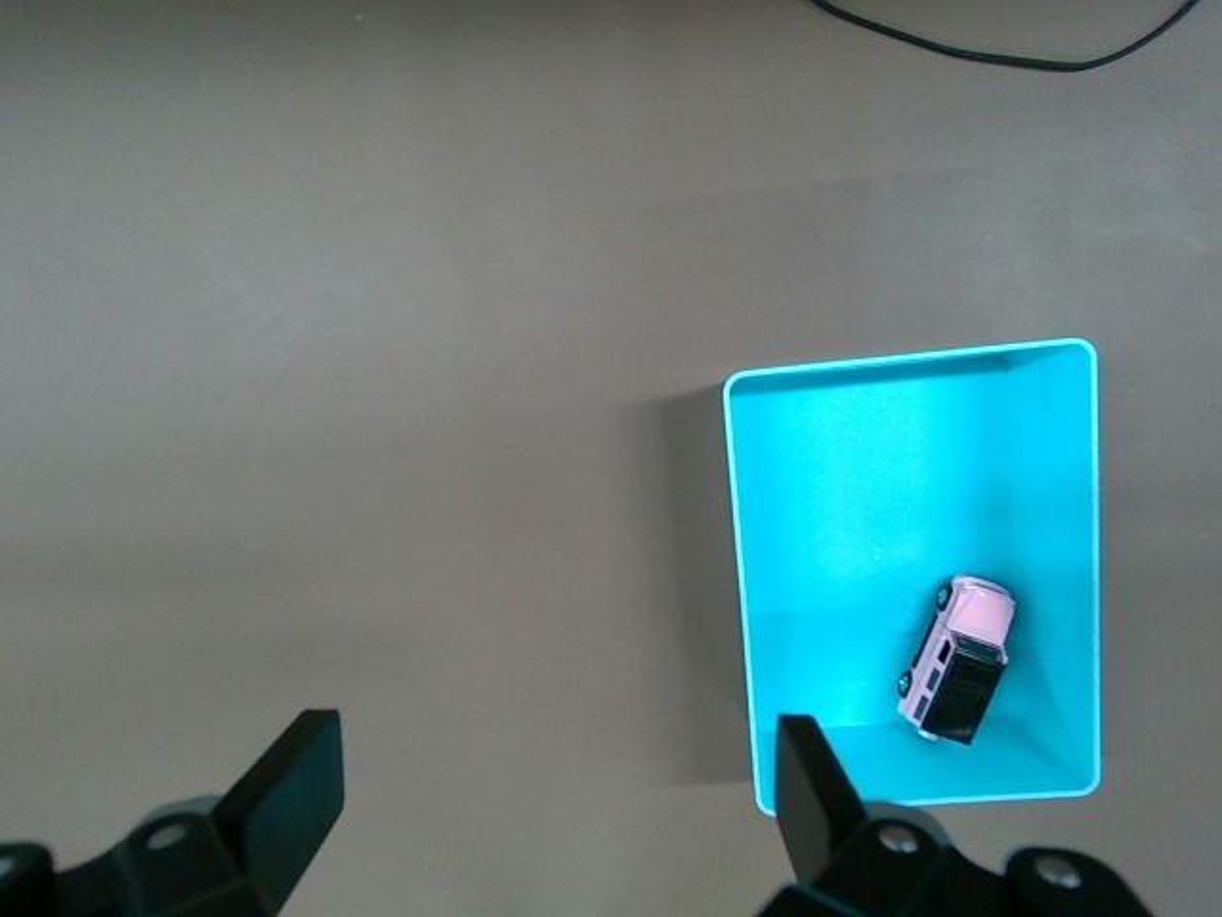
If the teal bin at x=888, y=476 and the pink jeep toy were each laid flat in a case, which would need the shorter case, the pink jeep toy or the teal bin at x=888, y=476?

The pink jeep toy

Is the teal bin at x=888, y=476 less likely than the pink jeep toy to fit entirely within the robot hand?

Yes

